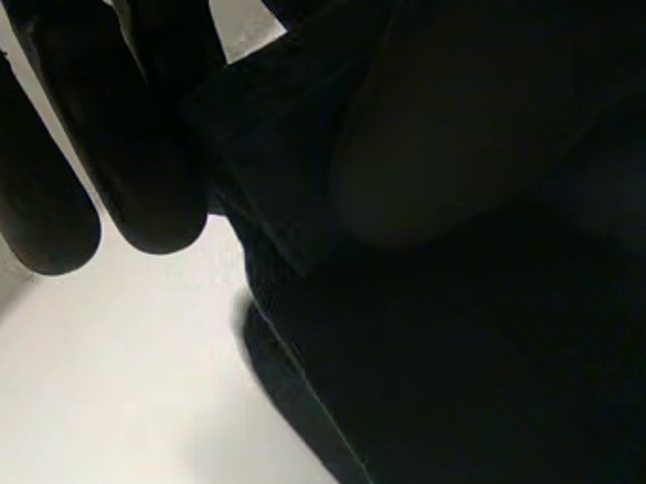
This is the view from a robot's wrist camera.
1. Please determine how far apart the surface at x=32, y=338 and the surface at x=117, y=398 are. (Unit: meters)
0.173
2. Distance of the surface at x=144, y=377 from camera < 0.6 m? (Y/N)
Y
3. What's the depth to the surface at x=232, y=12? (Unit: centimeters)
71.1
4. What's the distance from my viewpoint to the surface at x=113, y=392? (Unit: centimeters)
45.9
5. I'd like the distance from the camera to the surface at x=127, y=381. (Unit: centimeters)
45.8
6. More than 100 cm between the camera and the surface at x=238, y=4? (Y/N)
N
